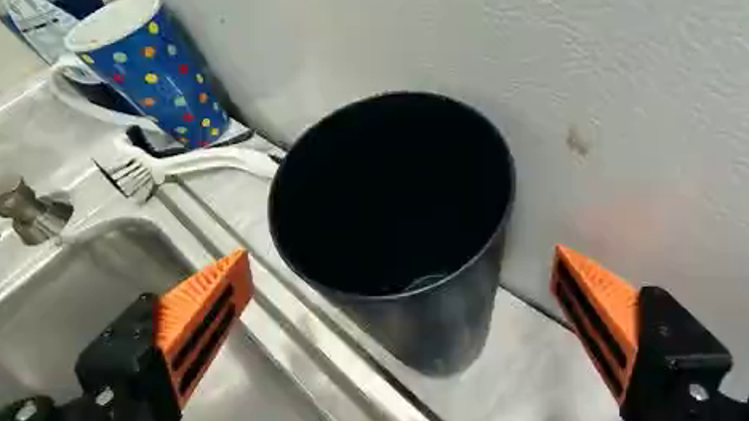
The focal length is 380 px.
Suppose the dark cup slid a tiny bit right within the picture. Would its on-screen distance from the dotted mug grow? yes
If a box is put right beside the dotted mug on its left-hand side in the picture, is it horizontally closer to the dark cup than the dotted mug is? no
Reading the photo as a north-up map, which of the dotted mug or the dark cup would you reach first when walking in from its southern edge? the dark cup
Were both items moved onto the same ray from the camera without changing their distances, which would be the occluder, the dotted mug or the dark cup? the dark cup
